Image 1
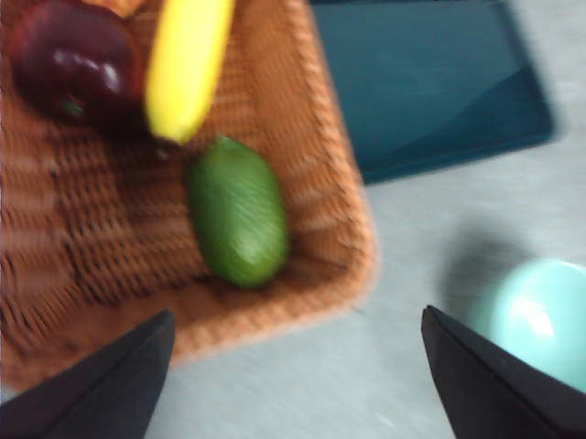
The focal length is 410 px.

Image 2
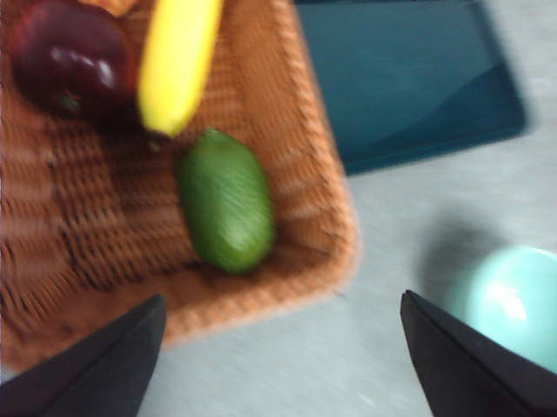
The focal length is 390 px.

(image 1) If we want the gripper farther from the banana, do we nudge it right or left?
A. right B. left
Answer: A.
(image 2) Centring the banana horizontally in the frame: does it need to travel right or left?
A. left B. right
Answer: B.
